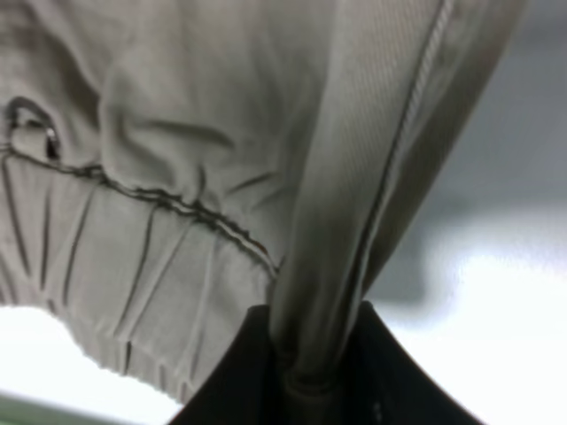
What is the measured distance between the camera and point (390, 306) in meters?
0.16

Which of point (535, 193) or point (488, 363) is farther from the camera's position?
point (488, 363)

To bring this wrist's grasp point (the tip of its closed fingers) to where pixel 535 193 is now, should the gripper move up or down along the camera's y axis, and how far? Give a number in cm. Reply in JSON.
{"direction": "up", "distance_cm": 3.6}

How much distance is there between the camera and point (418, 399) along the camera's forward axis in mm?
84

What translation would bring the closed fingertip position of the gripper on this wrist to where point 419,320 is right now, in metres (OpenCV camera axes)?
(0.035, 0.001, 0.036)

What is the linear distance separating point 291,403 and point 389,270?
0.219ft

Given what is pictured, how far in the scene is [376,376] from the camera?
0.296 ft

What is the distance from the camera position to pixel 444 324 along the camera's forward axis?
15.8cm

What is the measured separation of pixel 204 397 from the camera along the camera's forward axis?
3.39 inches

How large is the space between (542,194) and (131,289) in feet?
0.43

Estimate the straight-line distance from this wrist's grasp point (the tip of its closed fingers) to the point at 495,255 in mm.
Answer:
60

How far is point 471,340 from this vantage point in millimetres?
157

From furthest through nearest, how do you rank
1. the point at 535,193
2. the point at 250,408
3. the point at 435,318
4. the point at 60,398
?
1. the point at 60,398
2. the point at 435,318
3. the point at 535,193
4. the point at 250,408

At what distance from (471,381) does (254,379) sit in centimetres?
9.5

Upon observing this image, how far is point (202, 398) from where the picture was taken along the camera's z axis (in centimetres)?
8.6

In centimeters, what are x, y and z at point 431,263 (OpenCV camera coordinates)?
(4.0, 1.3, 15.2)

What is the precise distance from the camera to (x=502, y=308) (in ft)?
0.50

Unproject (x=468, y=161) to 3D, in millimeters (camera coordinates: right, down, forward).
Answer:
(46, -14, 139)

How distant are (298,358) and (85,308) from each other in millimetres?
115

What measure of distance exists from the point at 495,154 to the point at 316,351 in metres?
0.07

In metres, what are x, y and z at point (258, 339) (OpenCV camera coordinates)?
(-0.006, 0.024, 0.104)

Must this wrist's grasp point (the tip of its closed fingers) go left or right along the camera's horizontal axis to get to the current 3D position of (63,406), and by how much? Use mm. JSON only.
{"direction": "left", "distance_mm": 92}

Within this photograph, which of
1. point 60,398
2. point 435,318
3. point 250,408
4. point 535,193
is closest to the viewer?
point 250,408

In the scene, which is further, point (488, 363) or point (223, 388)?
point (488, 363)

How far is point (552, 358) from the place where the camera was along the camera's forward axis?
152 millimetres

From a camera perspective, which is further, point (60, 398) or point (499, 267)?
point (60, 398)
